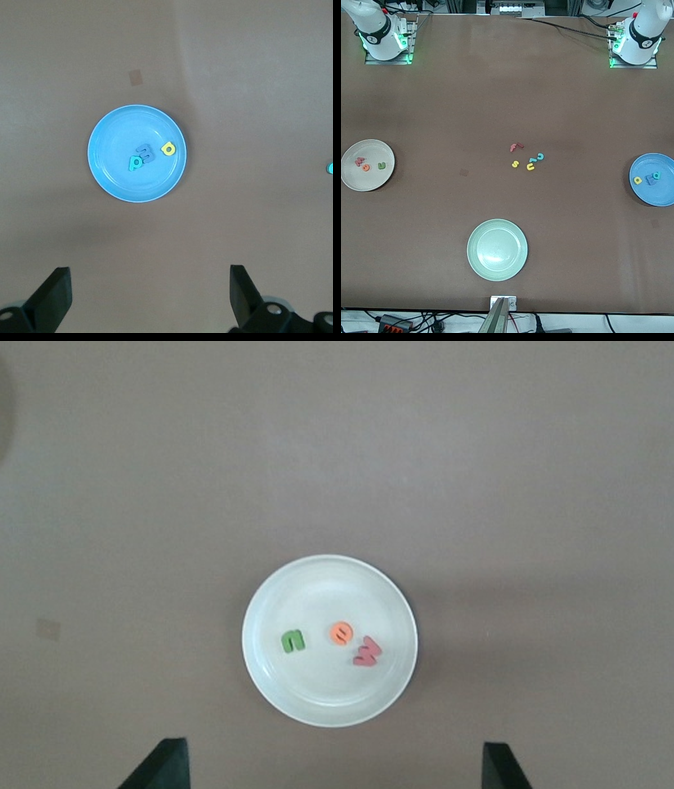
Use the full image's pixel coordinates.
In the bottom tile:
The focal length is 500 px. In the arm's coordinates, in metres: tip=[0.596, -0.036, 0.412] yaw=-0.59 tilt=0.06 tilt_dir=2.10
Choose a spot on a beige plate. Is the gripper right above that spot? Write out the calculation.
Beige plate: pixel (330, 701)
Where the gripper would land: (380, 591)
Offset right in the image ~ -0.059 m
Offset up in the image ~ -0.131 m
Image right, in the arm's axes = (cos(yaw), sin(yaw)) = (cos(-0.59), sin(-0.59)) = (0.831, -0.556)
Image up, in the arm's axes = (-sin(yaw), cos(yaw)) = (0.556, 0.831)
Move = offset right * image right + offset up * image up = -0.059 * (0.831, -0.556) + (-0.131) * (0.556, 0.831) = (-0.122, -0.076) m
New position = tip + move = (0.596, -0.036) + (-0.122, -0.076) = (0.474, -0.112) m
Length of the move = sqrt((-0.122)**2 + (-0.076)**2) = 0.144 m
Lined up (within 0.02 m)? 0.144 >= 0.02, so no
